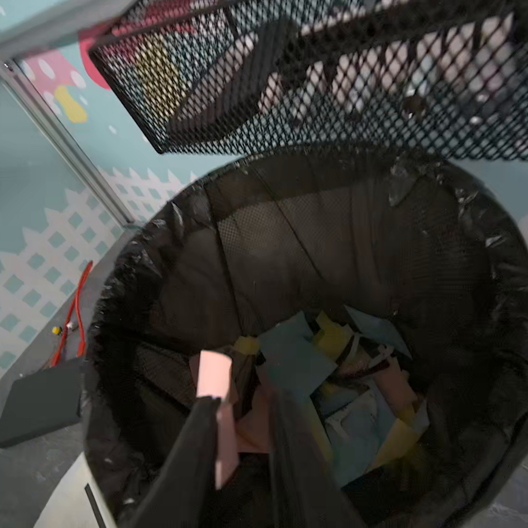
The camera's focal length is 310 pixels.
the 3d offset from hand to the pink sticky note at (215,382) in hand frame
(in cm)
1.0cm left / 1.2cm up / 0.3cm forward
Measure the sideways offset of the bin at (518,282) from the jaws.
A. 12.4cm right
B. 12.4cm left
A.
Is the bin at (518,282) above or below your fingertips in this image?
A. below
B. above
B.
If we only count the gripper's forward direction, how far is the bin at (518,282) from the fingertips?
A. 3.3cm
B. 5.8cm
B.
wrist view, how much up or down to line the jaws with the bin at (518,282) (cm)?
1.0cm up
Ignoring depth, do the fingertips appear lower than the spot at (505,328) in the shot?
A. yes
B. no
A.
